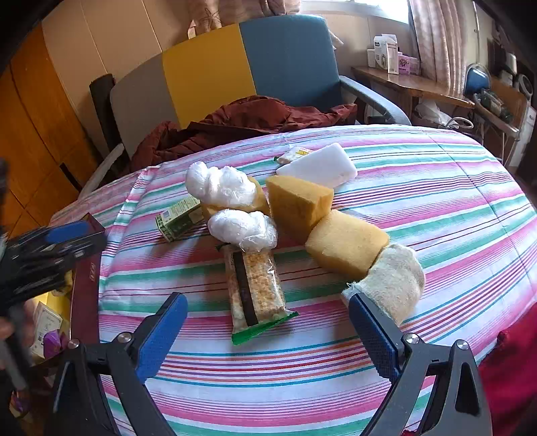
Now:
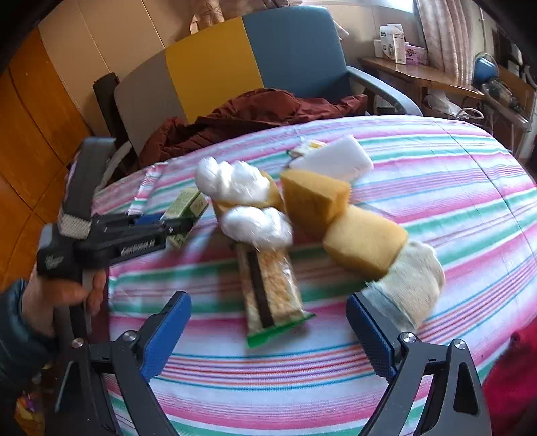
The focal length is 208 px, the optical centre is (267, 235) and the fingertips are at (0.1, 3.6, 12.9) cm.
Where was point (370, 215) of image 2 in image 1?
[352, 219]
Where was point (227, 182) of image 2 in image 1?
[216, 186]
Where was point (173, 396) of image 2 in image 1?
[160, 393]
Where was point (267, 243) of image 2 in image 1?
[252, 245]
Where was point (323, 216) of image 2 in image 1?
[307, 220]
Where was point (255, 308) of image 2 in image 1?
[240, 306]
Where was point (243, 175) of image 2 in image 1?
[231, 180]
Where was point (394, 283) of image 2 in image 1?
[375, 284]
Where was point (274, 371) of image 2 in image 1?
[258, 368]
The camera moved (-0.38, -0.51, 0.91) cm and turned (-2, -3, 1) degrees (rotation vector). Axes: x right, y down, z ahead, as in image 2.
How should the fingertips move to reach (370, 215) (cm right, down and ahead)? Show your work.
In image 1: (352, 219)
Lens distortion: small
Without the rotation = (352, 219) rotated by (2, 3, -1) degrees = (365, 210)
Disparity in x = 365 - 370 = -5 px, too small to triangulate
Depth by eye ≈ 18.1 cm
Right of the camera ≈ 9.9 cm
Down from the camera ≈ -1.9 cm
Offset = (right, down, depth) - fingertips = (9.9, -1.9, 18.1) - (0.1, 3.6, 12.9) = (9.8, -5.5, 5.2) cm
Between the fingers? no
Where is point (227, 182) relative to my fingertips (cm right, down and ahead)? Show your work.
In image 1: (216, 186)
Lens distortion: small
Without the rotation = (216, 186) rotated by (2, 3, -1) degrees = (226, 180)
Disparity in y = 180 - 182 = -2 px, too small to triangulate
Depth by eye ≈ 19.3 cm
Right of the camera ≈ -3.8 cm
Down from the camera ≈ -5.1 cm
Offset = (right, down, depth) - fingertips = (-3.8, -5.1, 19.3) - (0.1, 3.6, 12.9) = (-3.9, -8.7, 6.4) cm
Between the fingers? no
